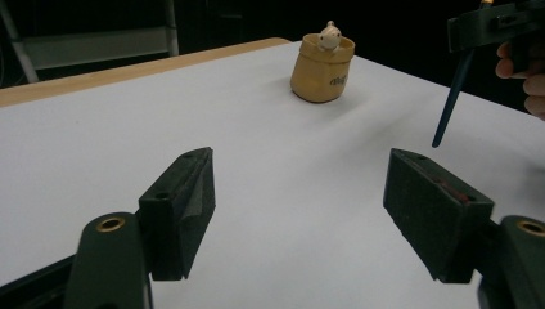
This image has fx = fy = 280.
Operator: Which has the lower depth value, point (75, 37) or point (333, 130)?
Robot: point (333, 130)
Operator: whats closer to the camera point (379, 210) or point (82, 84)
Robot: point (379, 210)
Operator: What's the distance from my viewpoint to point (292, 23)? (Unit: cm)
Robot: 117.6
Operator: what is distance between point (333, 130) and point (379, 210)
(Unit: cm)
Robot: 12.9
Operator: In this picture, how far from the camera is point (41, 192)? (Unit: cm)
Robot: 21.9
Operator: Say the depth of point (148, 35). (Unit: cm)
Robot: 152.1
Operator: what's the real distance point (75, 37) to point (82, 84)
(Unit: cm)
Robot: 123.3
